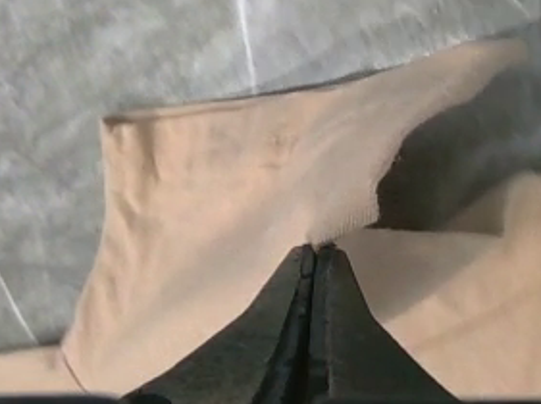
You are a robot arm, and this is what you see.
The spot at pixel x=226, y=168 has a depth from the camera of 10.4 inches.
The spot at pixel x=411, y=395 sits 3.1 inches from the camera.
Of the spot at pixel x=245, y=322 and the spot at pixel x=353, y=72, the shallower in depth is the spot at pixel x=245, y=322.
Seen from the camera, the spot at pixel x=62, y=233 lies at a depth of 12.3 inches.
